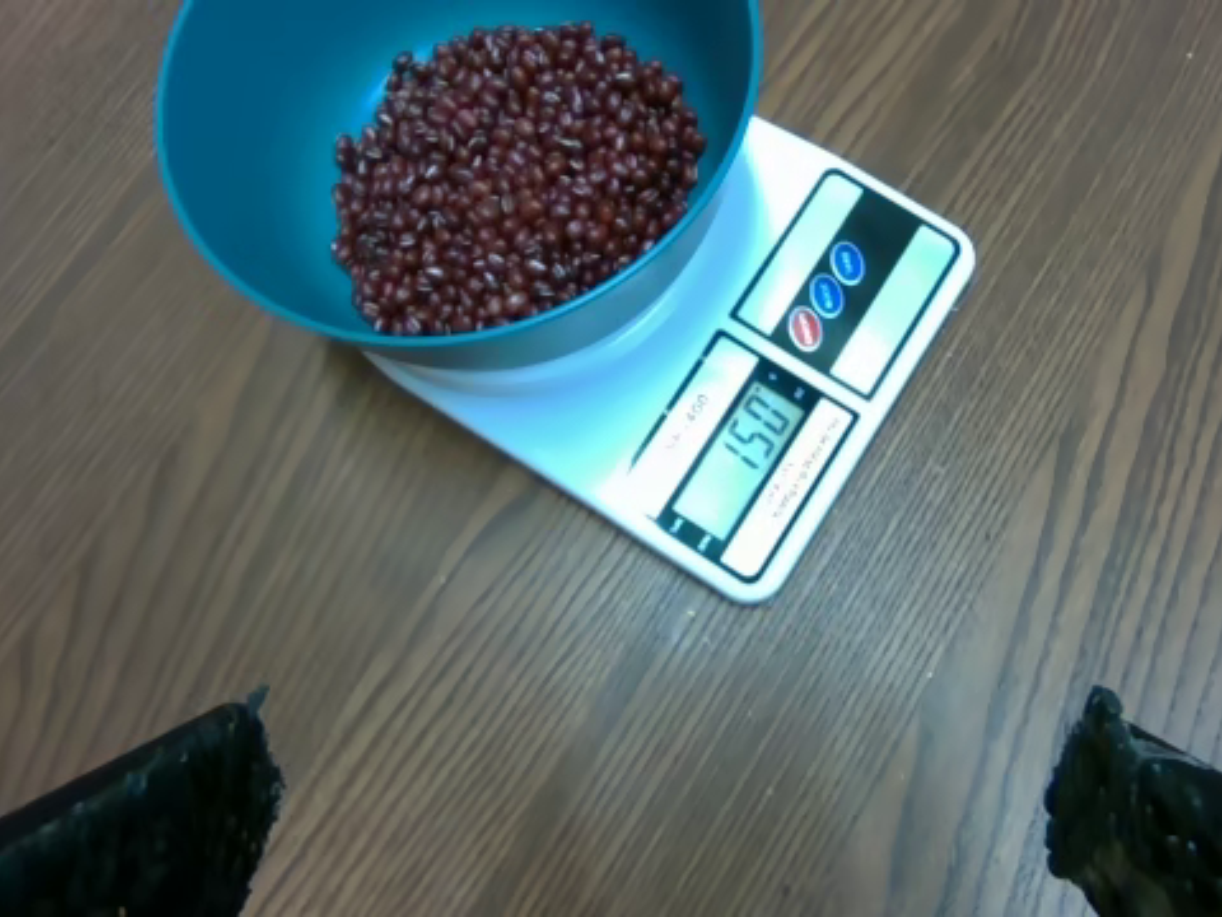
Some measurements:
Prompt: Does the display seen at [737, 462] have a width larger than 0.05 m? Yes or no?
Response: No

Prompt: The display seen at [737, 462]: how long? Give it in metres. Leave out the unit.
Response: 0.05

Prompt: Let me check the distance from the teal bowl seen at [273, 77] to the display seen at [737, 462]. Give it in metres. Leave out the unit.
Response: 0.19

